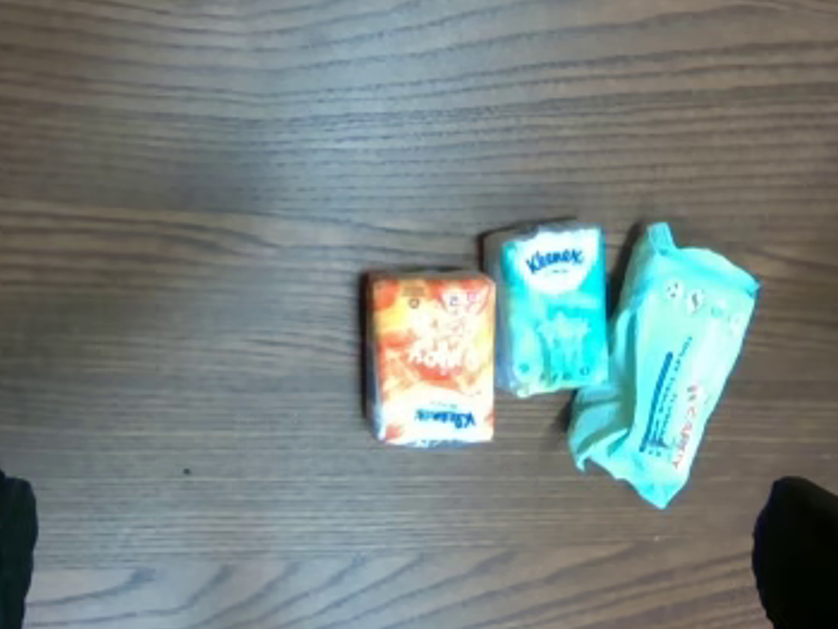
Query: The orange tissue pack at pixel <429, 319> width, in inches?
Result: 2.1in or so.
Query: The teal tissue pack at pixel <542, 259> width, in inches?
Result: 1.9in or so.
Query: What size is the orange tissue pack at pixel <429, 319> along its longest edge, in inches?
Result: 3.0in end to end.
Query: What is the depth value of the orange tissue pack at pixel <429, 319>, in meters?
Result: About 0.328m.
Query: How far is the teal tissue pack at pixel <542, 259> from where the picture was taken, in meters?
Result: It's roughly 0.340m from the lens.
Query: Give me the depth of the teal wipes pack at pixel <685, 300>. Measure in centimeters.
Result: Maybe 36.8cm.
